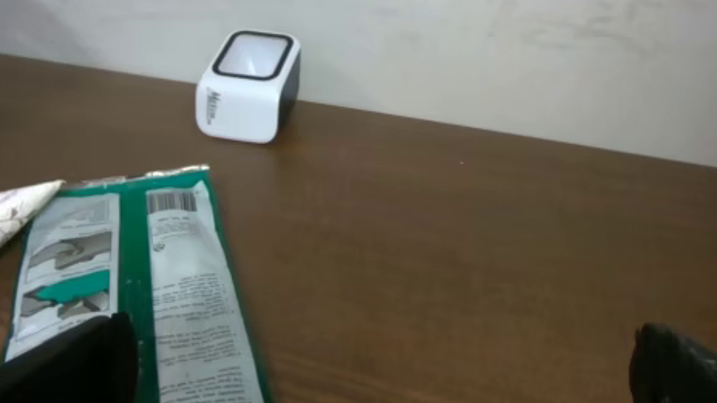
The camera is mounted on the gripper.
If air were blown at the teal packet at 125,249 from the photo's middle outward, which way would the teal packet at 125,249 be pushed, right or left? left
Is the pixel column number of the teal packet at 125,249 lower than that of the image's centre column? yes
